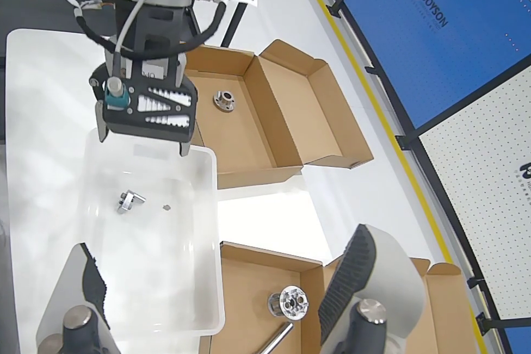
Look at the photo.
[request] Quick check: width of the hub seen at (289, 305)? Use inches. Number only. If it isn't there, say "N/A".
[reply] 2.7
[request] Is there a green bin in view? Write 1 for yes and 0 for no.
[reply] 0
